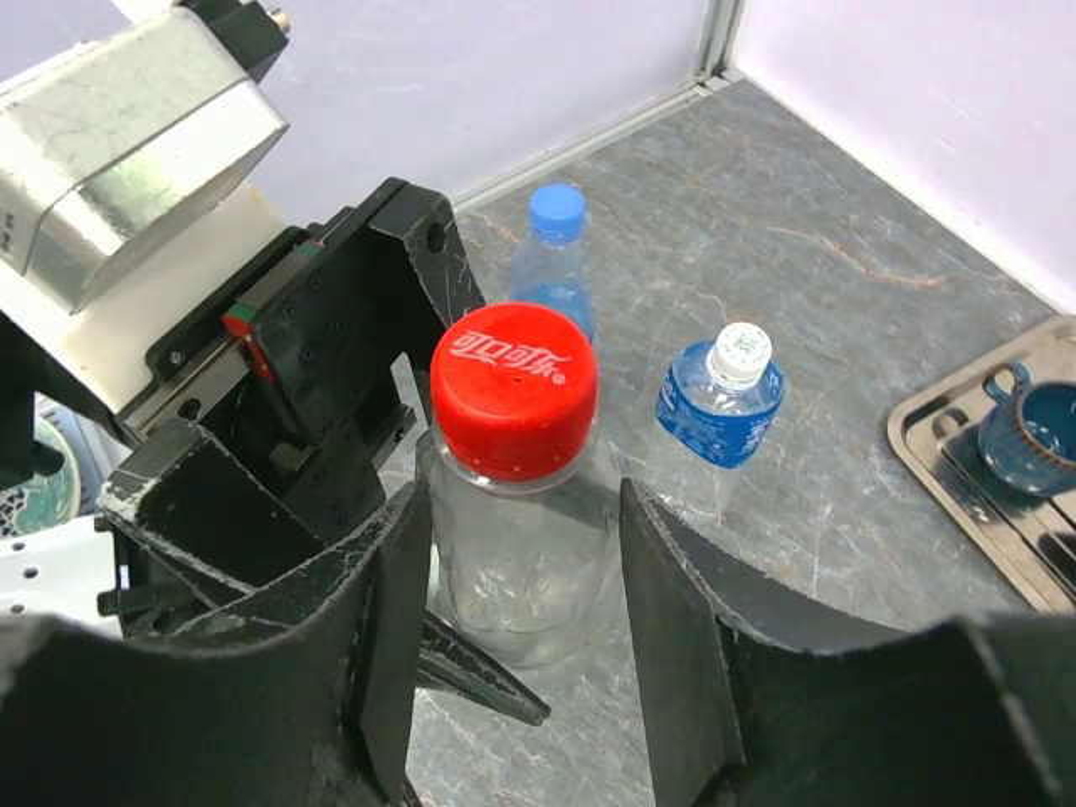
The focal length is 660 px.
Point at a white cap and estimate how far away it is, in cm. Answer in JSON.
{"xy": [737, 360], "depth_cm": 35.2}
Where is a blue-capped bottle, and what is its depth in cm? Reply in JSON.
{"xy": [547, 276], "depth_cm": 42.3}
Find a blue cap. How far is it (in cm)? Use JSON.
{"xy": [559, 205], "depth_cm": 38.4}
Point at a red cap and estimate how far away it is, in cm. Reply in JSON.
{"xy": [513, 374], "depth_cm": 11.2}
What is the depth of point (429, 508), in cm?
13.9
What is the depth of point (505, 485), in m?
0.123
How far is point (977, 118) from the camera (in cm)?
62.0
